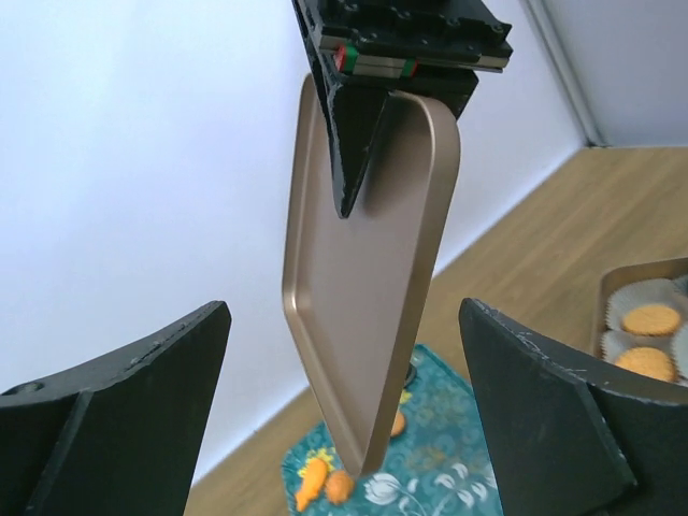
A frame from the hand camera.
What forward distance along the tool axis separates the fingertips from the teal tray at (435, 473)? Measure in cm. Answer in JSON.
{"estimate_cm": 2.6}
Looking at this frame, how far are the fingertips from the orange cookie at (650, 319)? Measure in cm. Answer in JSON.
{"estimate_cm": 39.8}
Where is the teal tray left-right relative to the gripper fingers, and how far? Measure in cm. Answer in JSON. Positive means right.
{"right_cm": 9.5}
